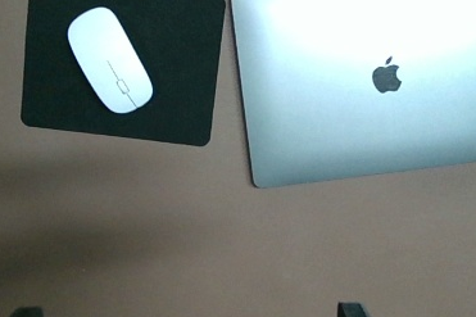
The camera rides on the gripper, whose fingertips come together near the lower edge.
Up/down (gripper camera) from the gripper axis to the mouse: up
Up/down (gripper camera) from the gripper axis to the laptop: up
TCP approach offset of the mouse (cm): 35.2
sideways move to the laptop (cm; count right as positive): 18.2
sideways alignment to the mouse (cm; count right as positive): -11.5
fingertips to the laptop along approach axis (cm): 37.0
